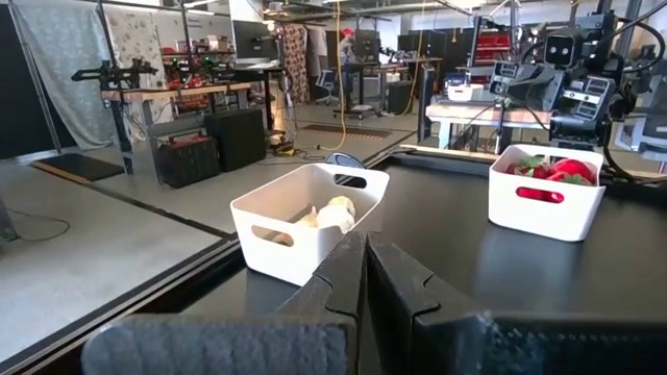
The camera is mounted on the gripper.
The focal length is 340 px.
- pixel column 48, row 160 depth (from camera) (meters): 3.92
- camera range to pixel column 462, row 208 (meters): 0.55
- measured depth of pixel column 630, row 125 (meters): 2.43
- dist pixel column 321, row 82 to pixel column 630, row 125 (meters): 3.84
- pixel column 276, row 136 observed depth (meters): 4.48
